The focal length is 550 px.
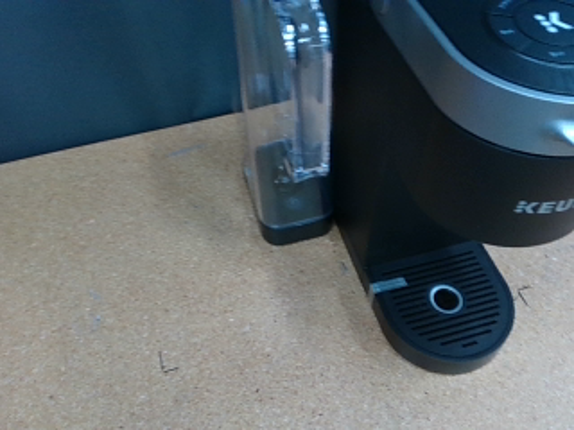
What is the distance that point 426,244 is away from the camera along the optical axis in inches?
20.15

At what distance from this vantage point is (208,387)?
0.478 metres

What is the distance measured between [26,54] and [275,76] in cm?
34.2

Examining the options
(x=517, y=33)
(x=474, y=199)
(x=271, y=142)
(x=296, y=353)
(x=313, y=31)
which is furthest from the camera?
(x=296, y=353)

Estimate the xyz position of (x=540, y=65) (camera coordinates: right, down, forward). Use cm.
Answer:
(11.3, -6.9, 25.5)

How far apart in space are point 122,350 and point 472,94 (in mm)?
384

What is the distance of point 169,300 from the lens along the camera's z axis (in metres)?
0.531

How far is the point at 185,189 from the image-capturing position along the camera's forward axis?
0.616 m

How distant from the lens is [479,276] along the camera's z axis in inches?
20.03

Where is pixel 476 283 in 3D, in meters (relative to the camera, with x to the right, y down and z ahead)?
(0.165, 0.064, 0.505)

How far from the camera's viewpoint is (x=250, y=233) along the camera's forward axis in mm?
577

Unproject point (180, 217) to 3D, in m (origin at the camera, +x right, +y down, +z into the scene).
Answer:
(-0.125, 0.003, 0.591)

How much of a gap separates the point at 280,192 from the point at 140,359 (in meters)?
0.196

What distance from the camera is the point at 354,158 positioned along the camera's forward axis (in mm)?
453

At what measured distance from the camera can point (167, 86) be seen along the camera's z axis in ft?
2.136

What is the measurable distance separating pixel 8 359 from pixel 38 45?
31.5 centimetres

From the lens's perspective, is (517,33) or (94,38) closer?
(517,33)

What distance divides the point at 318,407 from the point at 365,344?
0.071 m

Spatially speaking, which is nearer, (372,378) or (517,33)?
(517,33)

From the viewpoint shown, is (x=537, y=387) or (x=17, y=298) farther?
(x=17, y=298)

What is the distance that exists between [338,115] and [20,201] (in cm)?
37.6

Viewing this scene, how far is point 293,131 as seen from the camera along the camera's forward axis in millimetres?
388

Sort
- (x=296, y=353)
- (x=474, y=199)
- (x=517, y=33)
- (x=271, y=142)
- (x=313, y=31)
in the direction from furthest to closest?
(x=296, y=353)
(x=271, y=142)
(x=313, y=31)
(x=474, y=199)
(x=517, y=33)
